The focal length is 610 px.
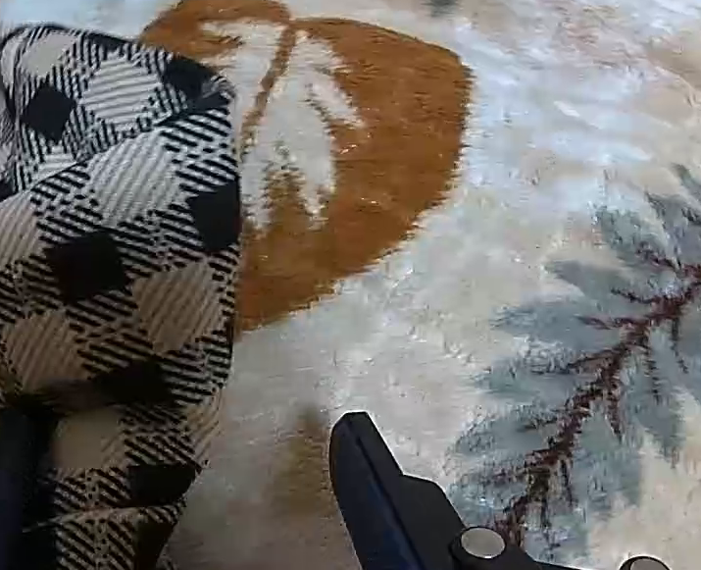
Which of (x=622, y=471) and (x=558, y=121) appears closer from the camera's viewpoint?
(x=622, y=471)

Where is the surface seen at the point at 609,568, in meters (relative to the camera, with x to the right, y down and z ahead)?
(0.069, 0.069, 0.130)

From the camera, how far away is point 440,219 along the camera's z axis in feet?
0.54

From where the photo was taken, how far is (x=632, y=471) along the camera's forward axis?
5.49 inches

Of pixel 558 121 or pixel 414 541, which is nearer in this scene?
pixel 414 541

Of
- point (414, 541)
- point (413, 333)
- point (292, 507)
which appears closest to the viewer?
point (414, 541)

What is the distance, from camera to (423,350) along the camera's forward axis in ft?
0.49

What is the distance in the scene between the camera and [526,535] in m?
0.13

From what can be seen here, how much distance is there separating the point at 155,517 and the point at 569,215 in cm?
13.4

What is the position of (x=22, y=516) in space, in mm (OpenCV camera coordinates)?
(-53, 40, 85)

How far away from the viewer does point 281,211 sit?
6.45 inches

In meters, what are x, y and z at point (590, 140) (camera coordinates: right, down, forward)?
(0.079, -0.043, 0.178)

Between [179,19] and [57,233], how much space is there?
134 millimetres

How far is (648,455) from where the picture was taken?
0.462 feet

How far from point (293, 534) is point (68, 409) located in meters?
0.06

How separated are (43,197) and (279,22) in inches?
5.09

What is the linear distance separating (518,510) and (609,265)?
0.07 m

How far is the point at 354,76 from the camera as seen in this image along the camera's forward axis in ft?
0.60

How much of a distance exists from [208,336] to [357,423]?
0.04 metres

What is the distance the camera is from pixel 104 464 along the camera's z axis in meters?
0.10

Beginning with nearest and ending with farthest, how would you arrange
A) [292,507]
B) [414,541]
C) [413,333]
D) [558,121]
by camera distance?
[414,541]
[292,507]
[413,333]
[558,121]

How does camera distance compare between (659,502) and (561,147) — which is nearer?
(659,502)

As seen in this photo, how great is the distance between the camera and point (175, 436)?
10.1 centimetres
